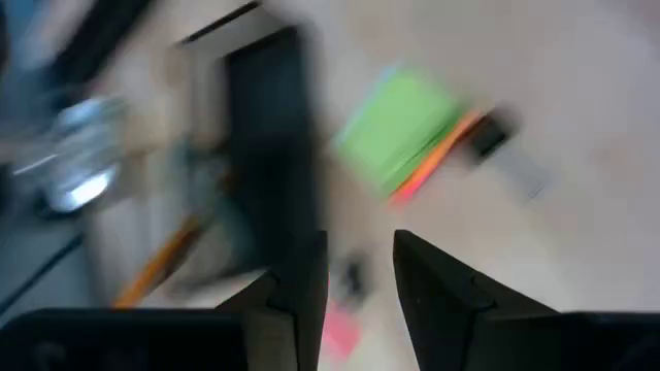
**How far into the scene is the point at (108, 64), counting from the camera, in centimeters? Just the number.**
41

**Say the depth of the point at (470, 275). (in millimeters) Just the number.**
73

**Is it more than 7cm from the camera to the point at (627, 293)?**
Yes.

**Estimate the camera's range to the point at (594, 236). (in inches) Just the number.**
7

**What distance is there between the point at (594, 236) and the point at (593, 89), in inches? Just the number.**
3

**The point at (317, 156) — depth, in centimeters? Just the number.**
27

